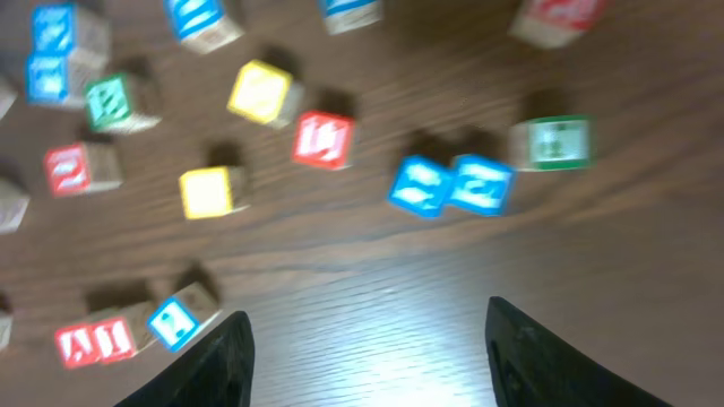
After turning the image a quarter turn counterclockwise, would the red-framed neighbour cube @ x=325, y=131 sit below or above the butterfly cube @ x=205, y=28?
Answer:
Above.
Scanning the image from left to right, would you reach the yellow cube @ x=212, y=185 after or before the gripper?
Answer:
Before.
From the camera's view, the space between the yellow cube @ x=212, y=185 and the red-framed neighbour cube @ x=325, y=131 lies on which side of the red-framed neighbour cube @ x=325, y=131, left or right?
Answer:
Left.
